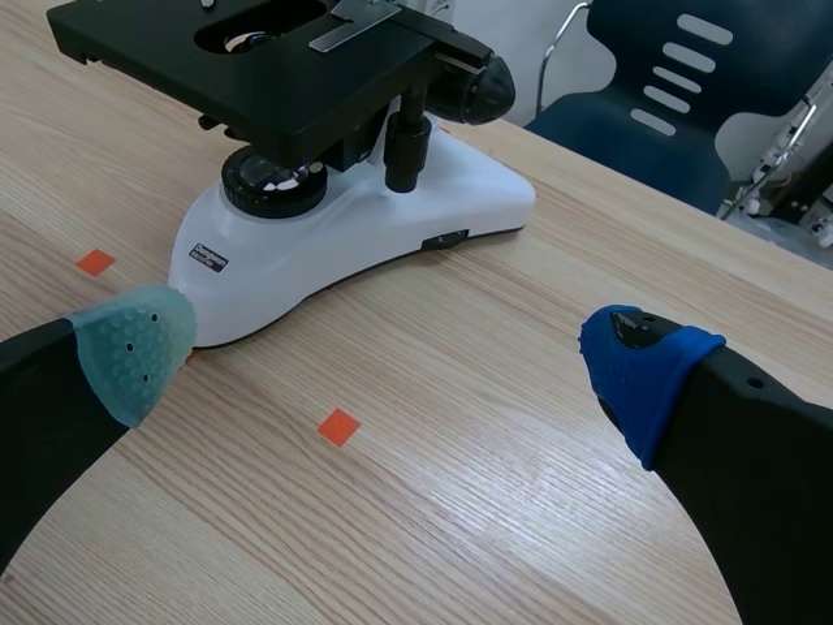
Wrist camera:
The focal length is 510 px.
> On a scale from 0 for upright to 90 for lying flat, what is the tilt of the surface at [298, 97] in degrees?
around 89°
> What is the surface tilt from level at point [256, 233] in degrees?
around 34°
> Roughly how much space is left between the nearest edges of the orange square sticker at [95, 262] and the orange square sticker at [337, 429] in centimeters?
around 19 cm
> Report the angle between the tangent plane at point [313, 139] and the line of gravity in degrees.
around 9°
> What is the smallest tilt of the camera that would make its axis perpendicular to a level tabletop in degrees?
around 37°
